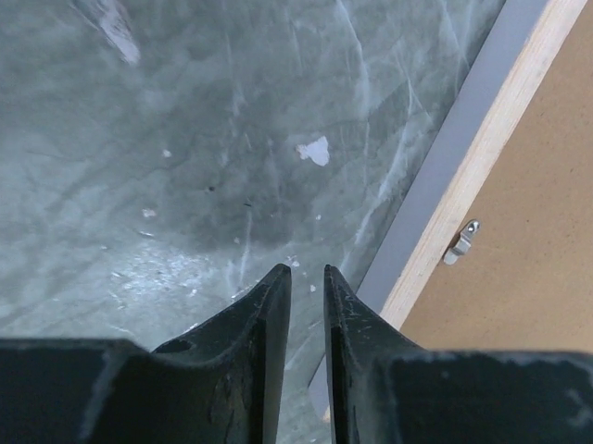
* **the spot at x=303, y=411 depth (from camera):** 0.210 m
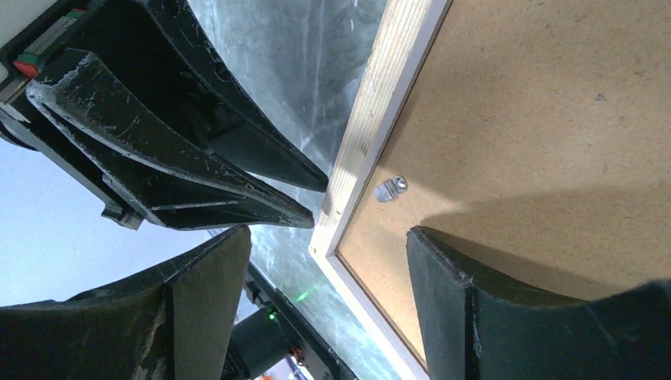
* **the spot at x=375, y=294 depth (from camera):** 0.203 m
